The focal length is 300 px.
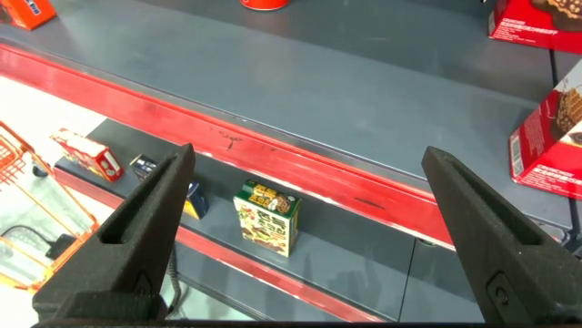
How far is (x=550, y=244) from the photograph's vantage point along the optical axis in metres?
0.076

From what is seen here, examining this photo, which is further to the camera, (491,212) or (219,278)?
(219,278)

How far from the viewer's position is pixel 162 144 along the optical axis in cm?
80.2

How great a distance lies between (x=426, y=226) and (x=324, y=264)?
40.7 centimetres

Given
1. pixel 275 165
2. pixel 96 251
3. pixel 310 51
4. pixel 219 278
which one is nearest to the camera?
pixel 96 251

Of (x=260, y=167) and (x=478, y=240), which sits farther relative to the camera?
(x=260, y=167)

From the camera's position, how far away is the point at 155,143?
809 millimetres

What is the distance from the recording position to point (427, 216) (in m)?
0.237

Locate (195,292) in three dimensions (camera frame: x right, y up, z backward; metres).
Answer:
(-0.326, -0.454, -1.043)

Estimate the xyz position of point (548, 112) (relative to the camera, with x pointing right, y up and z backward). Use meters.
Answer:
(0.187, 0.036, -0.214)

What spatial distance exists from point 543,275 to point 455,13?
42.4 cm

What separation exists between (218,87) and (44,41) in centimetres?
21.6

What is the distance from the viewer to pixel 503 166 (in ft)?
0.800

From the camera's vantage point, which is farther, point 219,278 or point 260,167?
point 219,278

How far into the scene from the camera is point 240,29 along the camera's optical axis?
0.362m

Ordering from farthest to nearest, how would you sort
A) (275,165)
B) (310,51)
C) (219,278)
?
(219,278)
(310,51)
(275,165)

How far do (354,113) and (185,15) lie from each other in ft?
0.842

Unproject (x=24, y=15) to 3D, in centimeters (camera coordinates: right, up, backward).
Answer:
(-30.6, 16.9, -34.6)

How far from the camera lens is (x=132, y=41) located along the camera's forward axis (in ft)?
1.117

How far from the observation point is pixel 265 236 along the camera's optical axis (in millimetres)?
582

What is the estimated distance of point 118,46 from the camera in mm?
334

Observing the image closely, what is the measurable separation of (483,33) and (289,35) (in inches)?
9.36

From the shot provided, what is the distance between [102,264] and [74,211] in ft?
5.007
